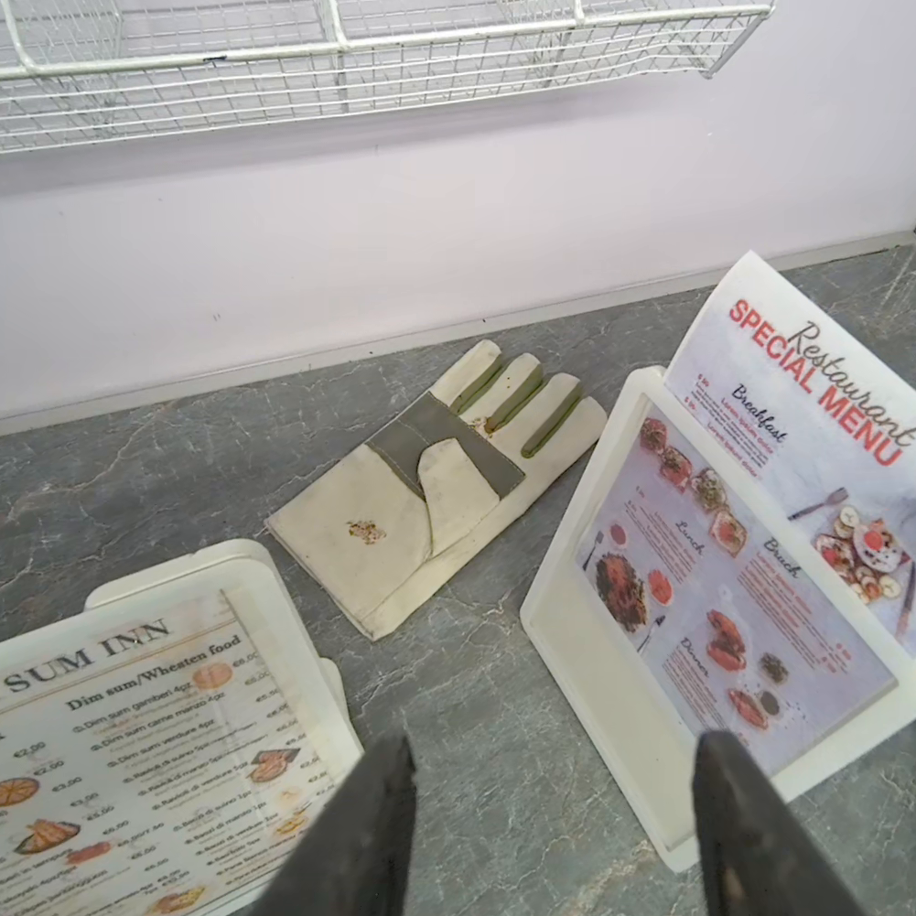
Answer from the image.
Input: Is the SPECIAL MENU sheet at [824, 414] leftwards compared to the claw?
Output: no
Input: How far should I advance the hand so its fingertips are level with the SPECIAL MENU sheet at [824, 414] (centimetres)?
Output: about 12.2 centimetres
